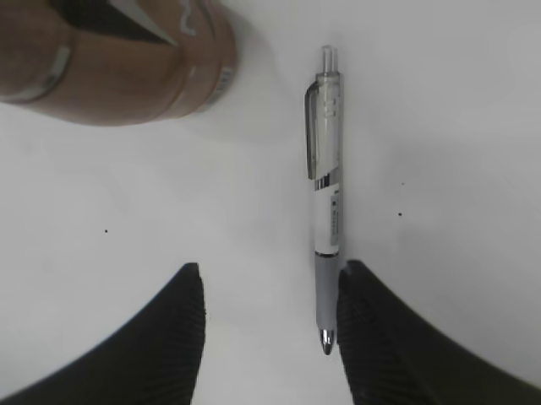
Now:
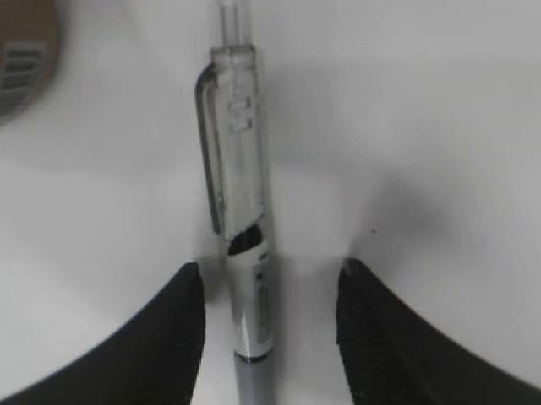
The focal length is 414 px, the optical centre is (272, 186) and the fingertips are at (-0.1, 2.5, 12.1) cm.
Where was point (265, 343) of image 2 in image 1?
[335, 246]
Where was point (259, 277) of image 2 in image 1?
[333, 203]
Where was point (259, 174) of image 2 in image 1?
[337, 142]
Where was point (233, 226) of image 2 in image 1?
[320, 173]
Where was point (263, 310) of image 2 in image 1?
[334, 225]
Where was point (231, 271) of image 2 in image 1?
[316, 200]
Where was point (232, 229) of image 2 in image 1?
[319, 175]
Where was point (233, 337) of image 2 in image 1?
[315, 242]
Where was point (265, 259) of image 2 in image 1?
[337, 194]
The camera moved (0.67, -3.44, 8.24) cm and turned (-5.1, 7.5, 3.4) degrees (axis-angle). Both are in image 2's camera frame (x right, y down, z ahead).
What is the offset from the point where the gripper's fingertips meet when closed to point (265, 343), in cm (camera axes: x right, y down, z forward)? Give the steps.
Match in image 1: (335, 246)
Lens distortion: small
With the camera's turn undone = (335, 246) rotated by (5.1, -7.5, -3.4) degrees = (282, 206)
Parallax in y = 206 − 343 = -137 px
Pixels from centre = 206 − 186 = 20 px
Depth = (focal length × move down − pixels from centre × move ahead) / parallax = (414 × (-3.44) − 20 × 8.24) / (-137) = (-1424.16 − 164.8) / (-137) = -1588.96 / (-137) = 11.6 cm
Right of the camera = (x − centre x) × depth / focal length = (265 − 272) × 11.6 / 414 = -0.2 cm
Down from the camera = (y − centre y) × depth / focal length = (343 − 186) × 11.6 / 414 = 4.4 cm
From the fingertips = (right, down, depth) − fingertips = (-0.2, 4.4, 11.6) − (-0.1, 2.5, 12.1) = (-0.1, 1.9, -0.5) cm
Would closing now pinch that exact spot? maybe
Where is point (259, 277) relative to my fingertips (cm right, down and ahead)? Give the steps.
Match in image 1: (333, 203)
Lens distortion: small
With the camera's turn undone = (333, 203) rotated by (5.1, -7.5, -3.4) degrees = (278, 164)
Parallax in y = 164 − 277 = -113 px
Pixels from centre = 164 − 186 = -22 px
Depth = (focal length × move down − pixels from centre × move ahead) / parallax = (414 × (-3.44) − (-22) × 8.24) / (-113) = (-1424.16 − (-181.28)) / (-113) = -1242.88 / (-113) = 11.0 cm
Right of the camera = (x − centre x) × depth / focal length = (259 − 272) × 11.0 / 414 = -0.3 cm
Down from the camera = (y − centre y) × depth / focal length = (277 − 186) × 11.0 / 414 = 2.4 cm
From the fingertips = (right, down, depth) − fingertips = (-0.3, 2.4, 11.0) − (-0.1, 2.5, 12.1) = (-0.2, -0.1, -1.1) cm
Would closing now pinch that exact spot? yes
